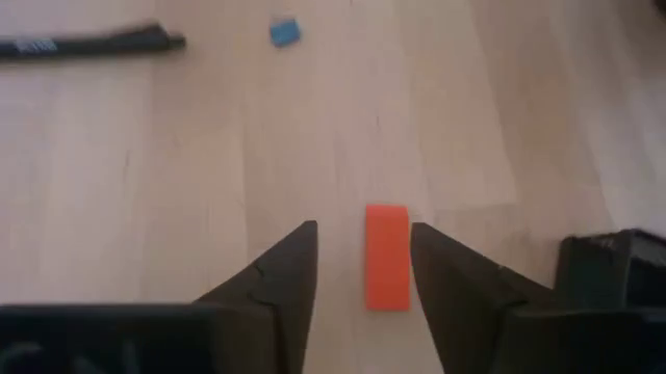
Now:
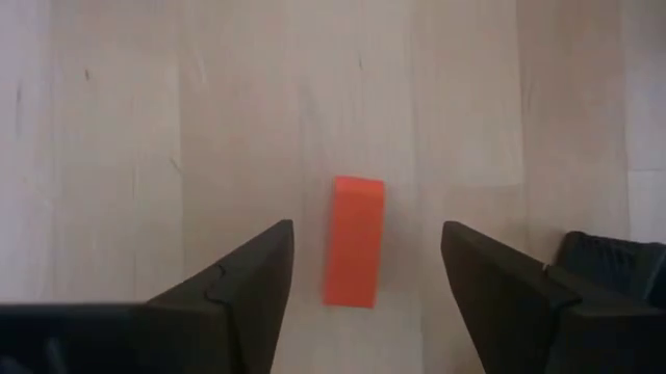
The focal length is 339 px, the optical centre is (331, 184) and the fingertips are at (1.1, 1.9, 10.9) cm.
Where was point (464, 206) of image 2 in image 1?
[471, 221]
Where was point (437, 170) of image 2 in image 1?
[445, 195]
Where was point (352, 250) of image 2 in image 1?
[386, 262]
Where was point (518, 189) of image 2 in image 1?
[513, 205]
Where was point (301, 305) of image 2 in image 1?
[349, 312]
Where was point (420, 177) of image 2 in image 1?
[432, 201]
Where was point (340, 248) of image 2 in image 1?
[377, 260]
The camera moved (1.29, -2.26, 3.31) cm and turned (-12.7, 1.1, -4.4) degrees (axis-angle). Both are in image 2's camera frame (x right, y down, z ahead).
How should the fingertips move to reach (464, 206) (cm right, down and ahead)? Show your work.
Same point in image 1: (471, 221)
Lens distortion: small
Corrected for the turn = (471, 221) rotated by (12.7, -1.1, 4.4) degrees = (463, 156)
Shift in y = 156 - 206 = -50 px
Pixels from centre = 156 - 184 = -28 px
Depth = (focal length * move down - pixels from centre * move ahead) / shift = (339 * (-2.26) - (-28) * 3.31) / (-50) = (-766.14 - (-92.68)) / (-50) = -673.46 / (-50) = 13.5 cm
Right of the camera = (x - centre x) * depth / focal length = (464 - 331) * 13.5 / 339 = 5.3 cm
Down from the camera = (y - centre y) * depth / focal length = (206 - 184) * 13.5 / 339 = 0.9 cm
From the fingertips = (right, down, depth) - fingertips = (5.3, 0.9, 13.5) - (1.1, 1.9, 10.9) = (4.2, -1.0, 2.6) cm
If I closed now, would that point be between the fingertips? no
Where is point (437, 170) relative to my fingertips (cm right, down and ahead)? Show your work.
Same point in image 1: (445, 195)
Lens distortion: small
Corrected for the turn = (445, 195) rotated by (12.7, -1.1, 4.4) degrees = (441, 128)
Shift in y = 128 - 170 = -42 px
Pixels from centre = 128 - 184 = -56 px
Depth = (focal length * move down - pixels from centre * move ahead) / shift = (339 * (-2.26) - (-56) * 3.31) / (-42) = (-766.14 - (-185.36)) / (-42) = -580.78 / (-42) = 13.8 cm
Right of the camera = (x - centre x) * depth / focal length = (437 - 331) * 13.8 / 339 = 4.3 cm
Down from the camera = (y - centre y) * depth / focal length = (170 - 184) * 13.8 / 339 = -0.6 cm
From the fingertips = (right, down, depth) - fingertips = (4.3, -0.6, 13.8) - (1.1, 1.9, 10.9) = (3.2, -2.5, 2.9) cm
If I closed now, would that point be between the fingertips? no
